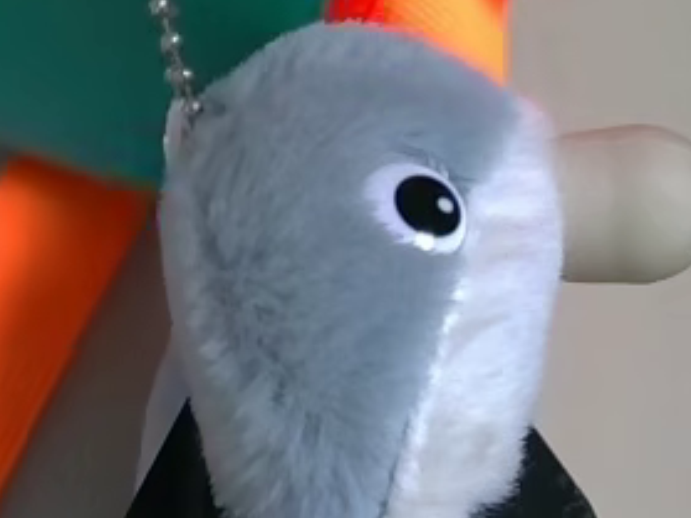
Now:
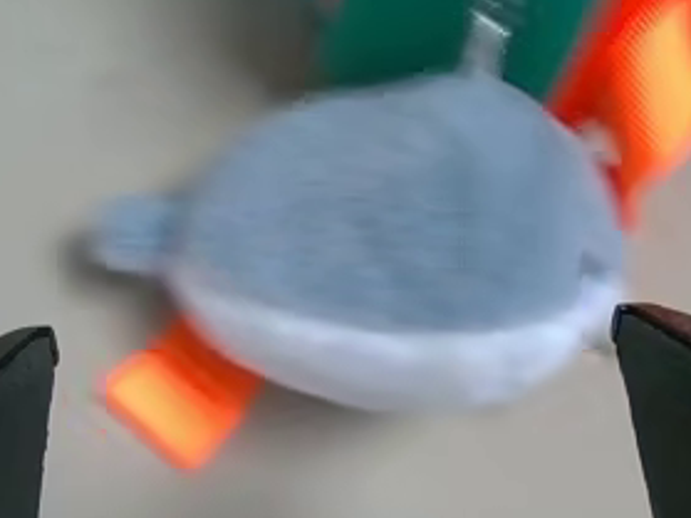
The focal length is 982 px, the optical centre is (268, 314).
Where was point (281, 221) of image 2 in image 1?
moved
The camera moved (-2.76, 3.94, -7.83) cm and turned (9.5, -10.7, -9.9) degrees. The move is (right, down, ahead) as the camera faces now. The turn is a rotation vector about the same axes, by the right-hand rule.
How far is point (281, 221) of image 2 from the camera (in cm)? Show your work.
Same point in image 1: it moved, so can't triangulate
Depth: about 18.5 cm
